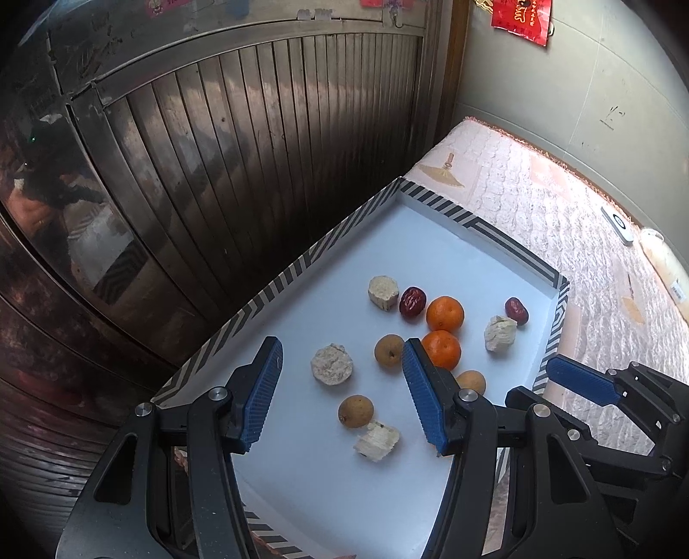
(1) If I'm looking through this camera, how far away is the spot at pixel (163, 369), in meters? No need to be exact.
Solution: Approx. 0.25m
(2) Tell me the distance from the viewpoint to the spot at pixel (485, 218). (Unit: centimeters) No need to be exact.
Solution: Approx. 29cm
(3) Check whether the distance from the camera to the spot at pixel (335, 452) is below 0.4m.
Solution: Yep
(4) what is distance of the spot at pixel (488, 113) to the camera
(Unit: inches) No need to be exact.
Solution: Approx. 23in
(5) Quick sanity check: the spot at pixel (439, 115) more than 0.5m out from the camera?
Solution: Yep
